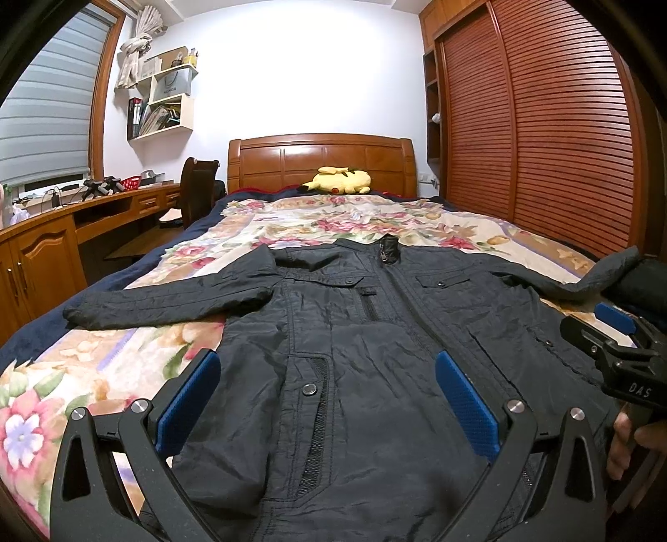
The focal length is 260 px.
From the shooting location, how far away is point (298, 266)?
0.496m

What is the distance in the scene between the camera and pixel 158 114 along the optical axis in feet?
4.420

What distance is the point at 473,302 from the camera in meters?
0.378

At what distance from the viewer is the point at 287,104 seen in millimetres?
1618

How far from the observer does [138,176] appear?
51.37 inches

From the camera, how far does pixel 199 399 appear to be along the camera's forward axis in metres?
0.090

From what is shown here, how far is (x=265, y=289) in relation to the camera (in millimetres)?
392

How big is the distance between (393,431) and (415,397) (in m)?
0.046

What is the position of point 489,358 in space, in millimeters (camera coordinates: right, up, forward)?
(190, -91, 250)

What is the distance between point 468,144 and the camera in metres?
1.280

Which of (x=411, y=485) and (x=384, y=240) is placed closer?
(x=411, y=485)

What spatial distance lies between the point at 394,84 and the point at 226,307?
7.105ft

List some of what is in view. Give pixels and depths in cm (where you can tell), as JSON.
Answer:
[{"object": "yellow plush toy", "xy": [339, 180], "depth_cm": 164.8}, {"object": "louvred wardrobe", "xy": [542, 124]}, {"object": "bed", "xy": [125, 354], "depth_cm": 26.0}, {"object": "wooden desk", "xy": [62, 224]}, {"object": "wooden headboard", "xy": [321, 162], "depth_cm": 174.5}, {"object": "large black jacket", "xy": [375, 333], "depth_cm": 30.8}]

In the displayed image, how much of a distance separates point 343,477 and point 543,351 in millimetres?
283

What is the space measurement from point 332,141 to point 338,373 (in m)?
1.856

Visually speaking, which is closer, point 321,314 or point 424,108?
point 321,314

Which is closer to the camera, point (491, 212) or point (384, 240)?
point (384, 240)

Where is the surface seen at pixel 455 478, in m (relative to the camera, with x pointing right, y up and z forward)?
(0.092, -0.140, 0.126)
